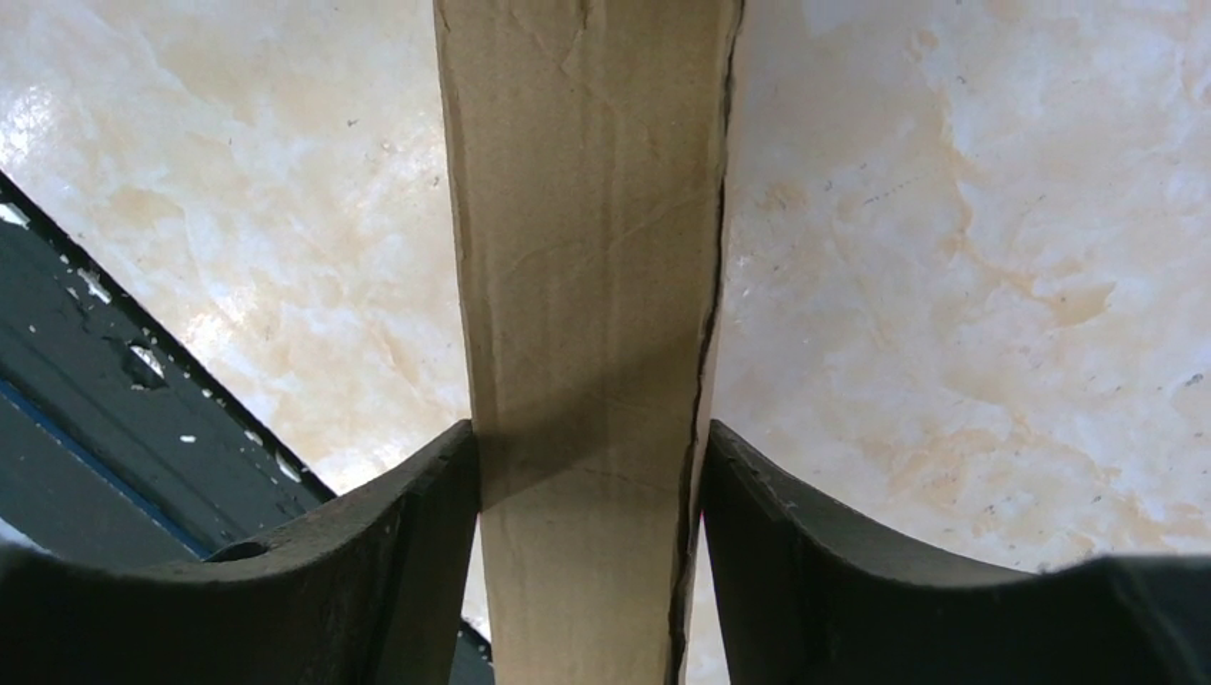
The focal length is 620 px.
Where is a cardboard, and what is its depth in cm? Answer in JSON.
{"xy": [581, 82], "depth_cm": 10.4}
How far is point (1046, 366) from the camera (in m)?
0.222
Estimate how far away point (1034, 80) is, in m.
0.182
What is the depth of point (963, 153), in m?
0.192
